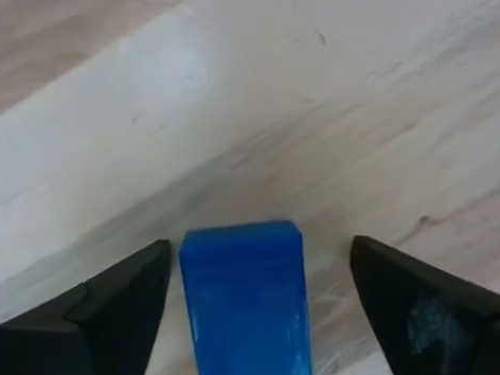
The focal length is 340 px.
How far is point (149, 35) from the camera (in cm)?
9.8
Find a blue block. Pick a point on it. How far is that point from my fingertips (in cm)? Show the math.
Where the fingertips would meet: at (265, 254), depth ≈ 11.0 cm
Blue block: at (242, 261), depth ≈ 9.2 cm
Ahead = object depth - fingertip depth = 9.2 - 11.0 = -1.8 cm
Right of the fingertips ≈ -0.8 cm
Down from the fingertips ≈ -0.1 cm
Distance = √(ahead² + right² + down²) = √((-1.8)² + (-0.8)² + (-0.1)²) = 2.0 cm
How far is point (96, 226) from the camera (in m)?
0.109
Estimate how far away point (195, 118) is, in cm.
10.3
